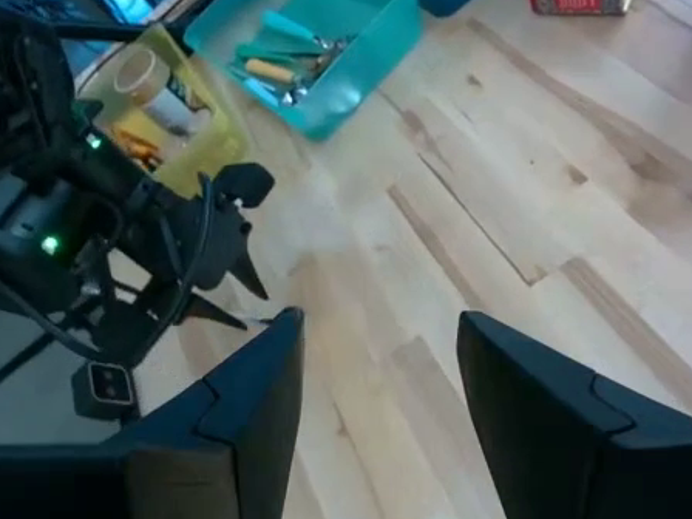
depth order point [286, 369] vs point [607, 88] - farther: Point [607, 88]
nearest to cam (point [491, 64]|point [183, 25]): Point [491, 64]
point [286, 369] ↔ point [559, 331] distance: 31.4 centimetres
